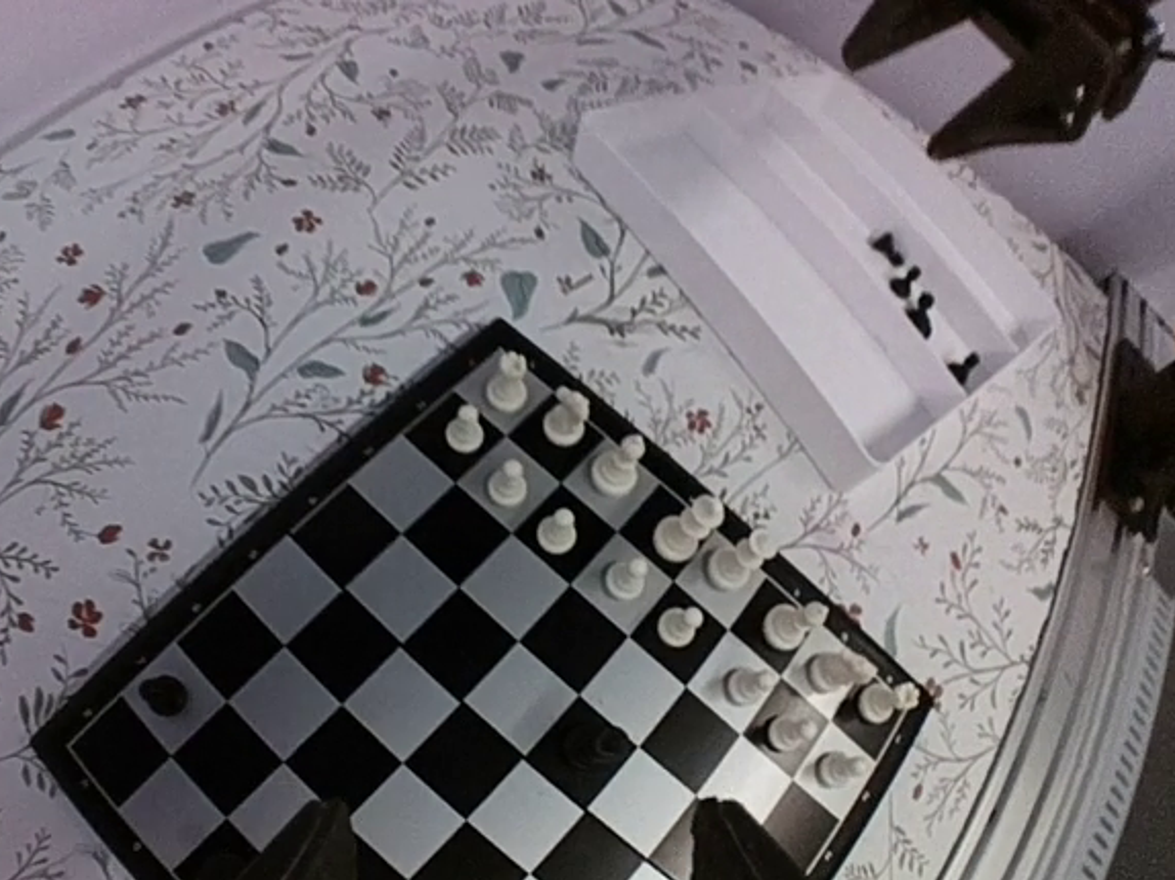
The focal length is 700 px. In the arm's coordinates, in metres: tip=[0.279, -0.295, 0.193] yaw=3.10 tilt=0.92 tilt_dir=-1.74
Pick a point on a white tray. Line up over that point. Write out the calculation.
White tray: pixel (756, 189)
Spot straight below the gripper: (455, 817)
Gap right in the picture ≈ 0.178 m
Gap up in the picture ≈ 0.355 m
Picture right, in the arm's axes = (cos(yaw), sin(yaw)) = (cos(3.10), sin(3.10)) = (-0.999, 0.042)
Picture up, in the arm's axes = (-sin(yaw), cos(yaw)) = (-0.042, -0.999)
Move = gap right × picture right + gap up × picture up = 0.178 × (-0.999, 0.042) + 0.355 × (-0.042, -0.999) = (-0.193, -0.347) m
Target = tip + move = (0.279, -0.295) + (-0.193, -0.347) = (0.086, -0.642) m
Length of the move = √((-0.193)² + (-0.347)²) = 0.397 m
Lined up to begin with (within 0.02 m)? 0.397 ≥ 0.02, so no
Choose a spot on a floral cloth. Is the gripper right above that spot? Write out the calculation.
Floral cloth: pixel (132, 322)
Spot straight below the gripper: (455, 817)
Gap right in the picture ≈ -0.175 m
Gap up in the picture ≈ 0.220 m
Picture right, in the arm's axes = (cos(yaw), sin(yaw)) = (cos(3.10), sin(3.10)) = (-0.999, 0.042)
Picture up, in the arm's axes = (-sin(yaw), cos(yaw)) = (-0.042, -0.999)
Move = gap right × picture right + gap up × picture up = -0.175 × (-0.999, 0.042) + 0.220 × (-0.042, -0.999) = (0.166, -0.227) m
Target = tip + move = (0.279, -0.295) + (0.166, -0.227) = (0.445, -0.522) m
Length of the move = √(0.166² + (-0.227)²) = 0.281 m
Lined up (within 0.02 m)? 0.281 ≥ 0.02, so no
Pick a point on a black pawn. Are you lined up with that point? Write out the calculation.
Black pawn: pixel (596, 745)
Spot straight below the gripper: (455, 817)
Gap right in the picture ≈ 0.053 m
Gap up in the picture ≈ 0.027 m
Picture right, in the arm's axes = (cos(yaw), sin(yaw)) = (cos(3.10), sin(3.10)) = (-0.999, 0.042)
Picture up, in the arm's axes = (-sin(yaw), cos(yaw)) = (-0.042, -0.999)
Move = gap right × picture right + gap up × picture up = 0.053 × (-0.999, 0.042) + 0.027 × (-0.042, -0.999) = (-0.054, -0.025) m
Target = tip + move = (0.279, -0.295) + (-0.054, -0.025) = (0.225, -0.320) m
Length of the move = √((-0.054)² + (-0.025)²) = 0.060 m
Lined up (within 0.02 m)? 0.060 ≥ 0.02, so no
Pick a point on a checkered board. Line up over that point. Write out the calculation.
Checkered board: pixel (387, 653)
Spot straight below the gripper: (455, 817)
Gap right in the picture ≈ -0.027 m
Gap up in the picture ≈ 0.061 m
Picture right, in the arm's axes = (cos(yaw), sin(yaw)) = (cos(3.10), sin(3.10)) = (-0.999, 0.042)
Picture up, in the arm's axes = (-sin(yaw), cos(yaw)) = (-0.042, -0.999)
Move = gap right × picture right + gap up × picture up = -0.027 × (-0.999, 0.042) + 0.061 × (-0.042, -0.999) = (0.024, -0.062) m
Target = tip + move = (0.279, -0.295) + (0.024, -0.062) = (0.303, -0.357) m
Length of the move = √(0.024² + (-0.062)²) = 0.066 m
Lined up to begin with (within 0.02 m)? 0.066 ≥ 0.02, so no
